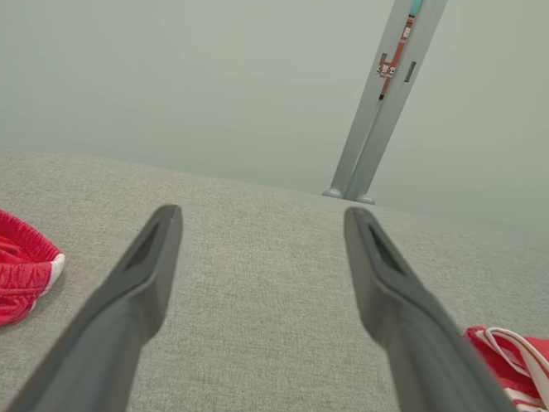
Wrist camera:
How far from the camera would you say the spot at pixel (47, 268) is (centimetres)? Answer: approximately 23.2 cm
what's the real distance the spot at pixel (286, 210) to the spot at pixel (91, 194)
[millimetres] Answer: approximately 189 mm
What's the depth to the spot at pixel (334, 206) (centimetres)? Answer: approximately 46.2 cm
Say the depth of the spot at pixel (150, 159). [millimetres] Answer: approximately 738 mm
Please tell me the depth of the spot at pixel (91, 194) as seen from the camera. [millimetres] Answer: approximately 355 mm
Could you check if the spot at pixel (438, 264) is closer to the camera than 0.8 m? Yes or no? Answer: yes
